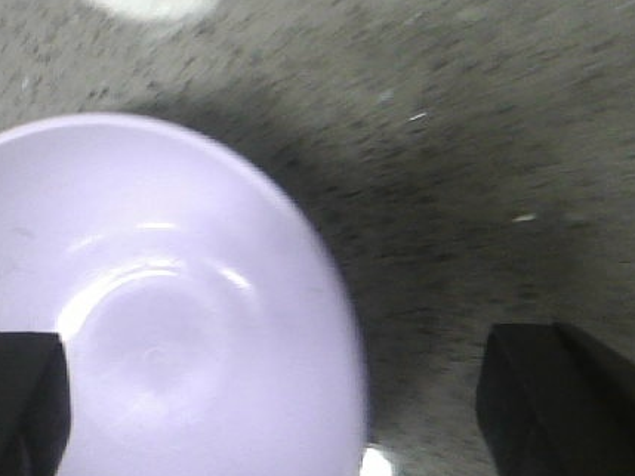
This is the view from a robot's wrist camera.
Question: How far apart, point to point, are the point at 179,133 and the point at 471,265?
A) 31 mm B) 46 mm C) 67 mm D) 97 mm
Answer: D

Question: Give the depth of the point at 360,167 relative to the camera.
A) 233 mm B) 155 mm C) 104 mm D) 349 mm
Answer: A

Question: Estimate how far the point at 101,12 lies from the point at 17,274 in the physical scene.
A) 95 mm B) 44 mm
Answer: A

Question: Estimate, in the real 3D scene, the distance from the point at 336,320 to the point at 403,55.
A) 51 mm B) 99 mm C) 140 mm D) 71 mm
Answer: B

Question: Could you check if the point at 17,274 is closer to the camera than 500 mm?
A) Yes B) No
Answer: A

